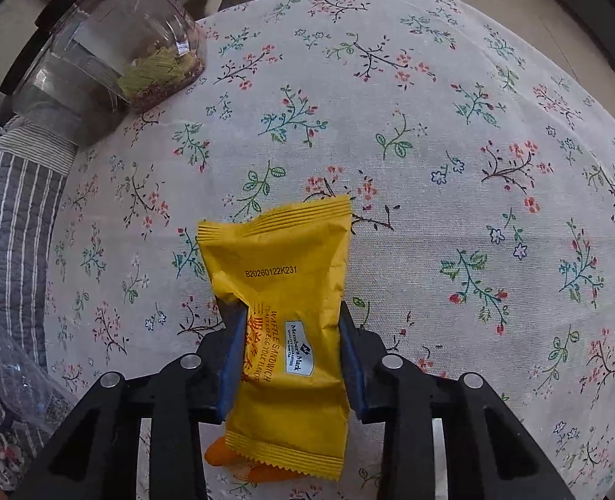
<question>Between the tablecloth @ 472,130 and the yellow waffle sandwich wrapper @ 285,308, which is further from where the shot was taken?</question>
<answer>tablecloth</answer>
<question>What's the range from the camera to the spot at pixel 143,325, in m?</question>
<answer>0.173</answer>
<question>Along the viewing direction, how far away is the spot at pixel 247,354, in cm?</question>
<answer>10.6</answer>
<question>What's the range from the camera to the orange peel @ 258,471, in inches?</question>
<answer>4.7</answer>
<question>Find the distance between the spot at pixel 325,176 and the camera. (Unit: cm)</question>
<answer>15.6</answer>
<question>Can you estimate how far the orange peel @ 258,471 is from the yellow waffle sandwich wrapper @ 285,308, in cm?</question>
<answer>10.6</answer>
